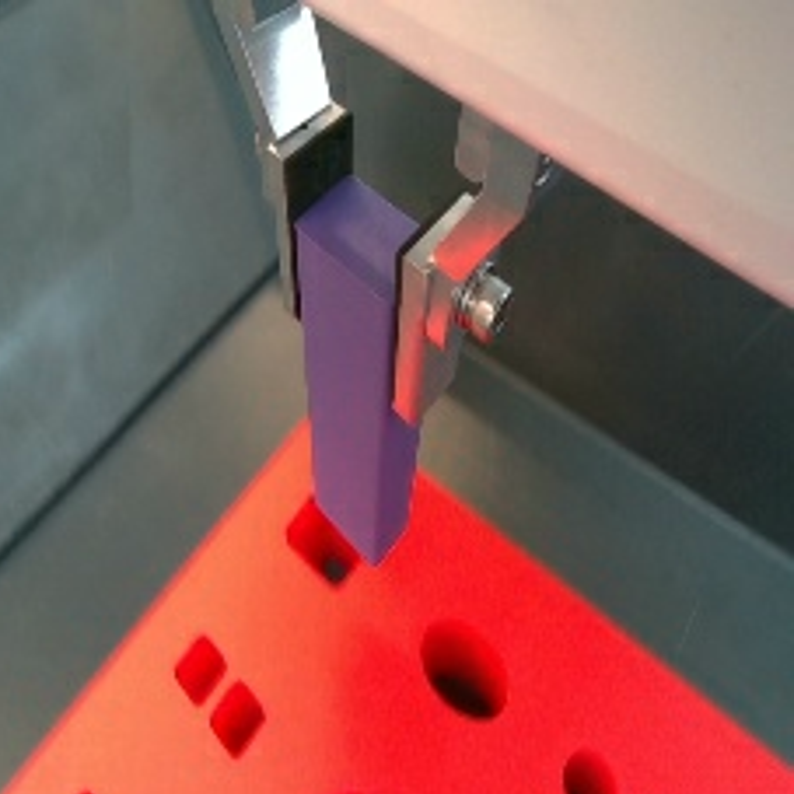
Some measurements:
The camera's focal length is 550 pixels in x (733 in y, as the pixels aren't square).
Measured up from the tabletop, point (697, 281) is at 8 centimetres.
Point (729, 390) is 5 centimetres above the tabletop.
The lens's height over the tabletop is 27 centimetres.
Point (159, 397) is 0 centimetres above the tabletop.
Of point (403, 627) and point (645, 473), point (645, 473) is lower.
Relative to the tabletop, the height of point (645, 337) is 5 centimetres.
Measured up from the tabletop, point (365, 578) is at 5 centimetres.
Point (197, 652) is 4 centimetres above the tabletop.
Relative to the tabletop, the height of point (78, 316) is 4 centimetres.
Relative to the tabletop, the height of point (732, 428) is 4 centimetres.
